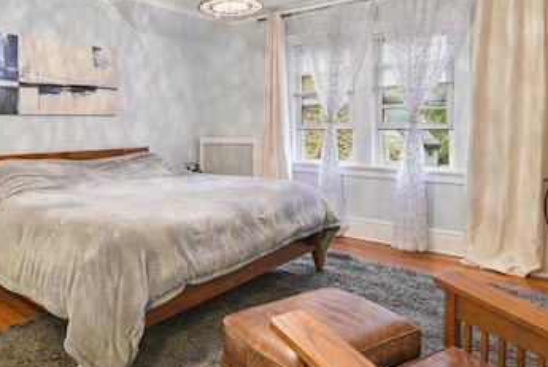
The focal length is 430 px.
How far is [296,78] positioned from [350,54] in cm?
73

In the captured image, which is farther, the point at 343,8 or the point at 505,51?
the point at 343,8

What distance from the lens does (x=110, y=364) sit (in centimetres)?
183

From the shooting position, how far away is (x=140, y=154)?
13.4 feet

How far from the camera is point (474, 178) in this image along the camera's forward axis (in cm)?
388

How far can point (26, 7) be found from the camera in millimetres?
3303

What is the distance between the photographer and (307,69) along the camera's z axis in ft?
15.7

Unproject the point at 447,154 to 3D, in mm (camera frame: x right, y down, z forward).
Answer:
(1564, -297, 4238)

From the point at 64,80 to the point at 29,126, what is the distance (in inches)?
21.1

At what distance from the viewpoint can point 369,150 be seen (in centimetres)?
452

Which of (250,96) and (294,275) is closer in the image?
(294,275)

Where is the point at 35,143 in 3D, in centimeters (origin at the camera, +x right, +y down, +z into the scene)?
(-213, -35, 352)

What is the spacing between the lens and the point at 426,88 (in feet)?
13.3

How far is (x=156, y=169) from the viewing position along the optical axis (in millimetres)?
4035

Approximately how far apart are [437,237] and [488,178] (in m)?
0.72

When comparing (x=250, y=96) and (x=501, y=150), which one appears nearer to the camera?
(x=501, y=150)

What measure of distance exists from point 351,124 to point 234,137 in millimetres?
1394

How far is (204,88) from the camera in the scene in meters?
5.18

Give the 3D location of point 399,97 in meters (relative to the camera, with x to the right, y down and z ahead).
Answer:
(1.20, -0.87, 4.35)

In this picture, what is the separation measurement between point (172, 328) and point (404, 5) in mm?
3443

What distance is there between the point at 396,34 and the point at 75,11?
306cm

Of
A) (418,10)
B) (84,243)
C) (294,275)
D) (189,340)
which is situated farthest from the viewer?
(418,10)

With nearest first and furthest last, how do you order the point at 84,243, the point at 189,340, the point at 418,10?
the point at 84,243 < the point at 189,340 < the point at 418,10
